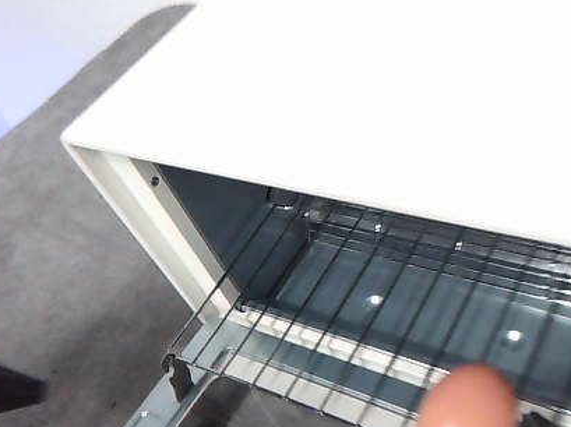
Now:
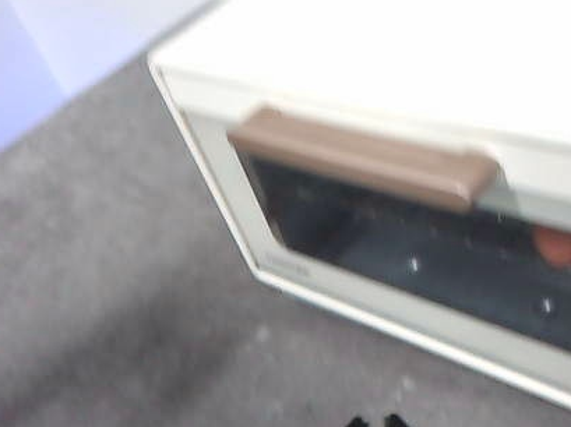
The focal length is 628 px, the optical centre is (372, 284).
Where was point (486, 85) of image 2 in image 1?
[422, 156]
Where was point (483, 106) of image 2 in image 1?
[421, 184]
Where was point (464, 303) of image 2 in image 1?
[428, 340]
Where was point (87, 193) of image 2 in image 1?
[26, 242]
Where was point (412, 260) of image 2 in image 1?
[371, 295]
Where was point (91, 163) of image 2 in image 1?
[28, 208]
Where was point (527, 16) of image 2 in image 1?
[459, 65]
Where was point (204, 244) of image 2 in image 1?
[155, 292]
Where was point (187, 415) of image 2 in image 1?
out of view
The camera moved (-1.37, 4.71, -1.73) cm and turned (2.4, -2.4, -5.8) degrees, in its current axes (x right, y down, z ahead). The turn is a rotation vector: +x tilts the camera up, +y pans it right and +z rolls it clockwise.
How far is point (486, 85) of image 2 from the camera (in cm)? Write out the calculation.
Same point in image 1: (422, 156)
Lens distortion: small
Without the rotation = (422, 156) rotated by (-2.4, 2.4, 5.8) degrees = (459, 190)
Shift in y = 190 - 85 = 105 px
Pixels from centre = 190 - 284 = -94 px
Depth = (focal length * move down - pixels from centre * move ahead) / shift = (628 * 4.71 - (-94) * (-1.73)) / 105 = (2957.88 - 162.62) / 105 = 2795.26 / 105 = 26.6 cm
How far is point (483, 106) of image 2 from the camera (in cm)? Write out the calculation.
Same point in image 1: (421, 184)
Lens distortion: small
Without the rotation = (421, 184) rotated by (-2.4, 2.4, 5.8) degrees = (456, 217)
Shift in y = 217 - 106 = 111 px
Pixels from centre = 217 - 284 = -67 px
Depth = (focal length * move down - pixels from centre * move ahead) / shift = (628 * 4.71 - (-67) * (-1.73)) / 111 = (2957.88 - 115.91) / 111 = 2841.97 / 111 = 25.6 cm
